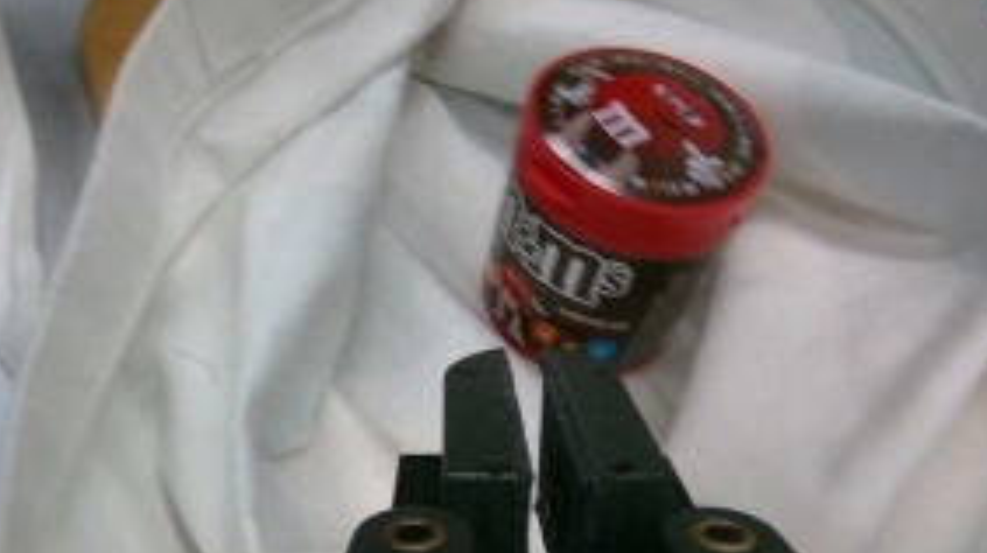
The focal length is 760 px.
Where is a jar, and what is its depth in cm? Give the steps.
Pixel: (621, 208)
Endpoints: (509, 184), (723, 238)
Size in the image = √((723 − 509)² + (238 − 184)²) = 221 px
True size ≈ 5.6 cm
Depth = focal length × true size / size in the image = 760 × 5.6 / 221 = 19.3 cm
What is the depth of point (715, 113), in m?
0.196
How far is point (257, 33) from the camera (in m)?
0.232
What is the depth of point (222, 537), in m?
0.183
